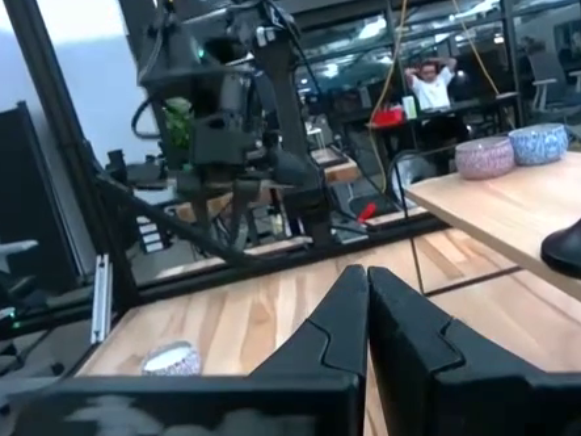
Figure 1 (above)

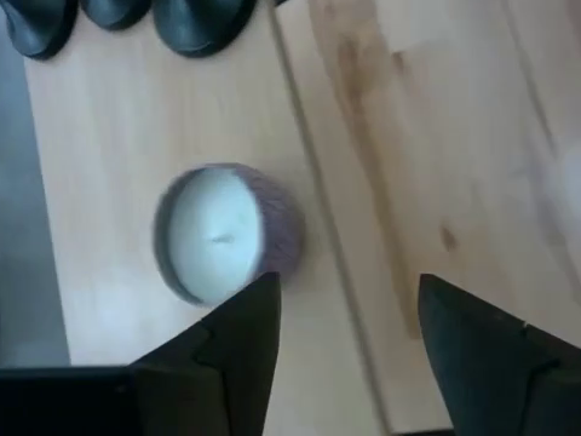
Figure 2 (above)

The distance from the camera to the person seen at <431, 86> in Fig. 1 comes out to 3.89 metres.
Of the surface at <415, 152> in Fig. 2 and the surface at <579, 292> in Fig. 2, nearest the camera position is the surface at <579, 292> in Fig. 2.
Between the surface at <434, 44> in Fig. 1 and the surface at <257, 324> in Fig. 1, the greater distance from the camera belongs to the surface at <434, 44> in Fig. 1.
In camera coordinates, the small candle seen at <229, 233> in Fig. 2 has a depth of 0.17 metres.
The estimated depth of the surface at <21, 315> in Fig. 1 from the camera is 0.84 metres.
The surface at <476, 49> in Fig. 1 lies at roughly 3.82 metres from the camera.
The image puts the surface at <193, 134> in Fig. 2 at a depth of 0.22 metres.
